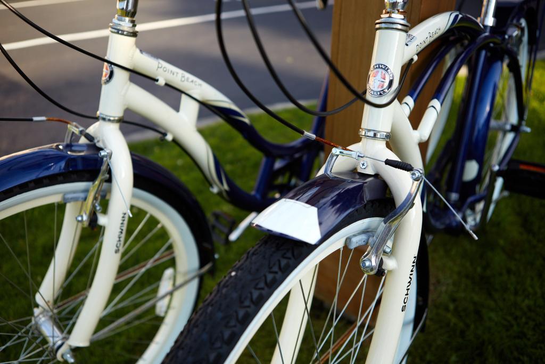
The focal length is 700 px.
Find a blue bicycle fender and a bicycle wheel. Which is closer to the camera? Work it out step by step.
Blue bicycle fender: at (320, 207), depth ≈ 107.7 cm
Bicycle wheel: at (502, 126), depth ≈ 178.8 cm
Comparison: 107.7 < 178.8
Answer: blue bicycle fender
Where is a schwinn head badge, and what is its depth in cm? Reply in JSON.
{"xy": [380, 80], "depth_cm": 115.2}
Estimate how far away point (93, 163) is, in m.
1.30
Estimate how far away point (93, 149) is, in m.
1.32
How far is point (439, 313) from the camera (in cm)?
171.8
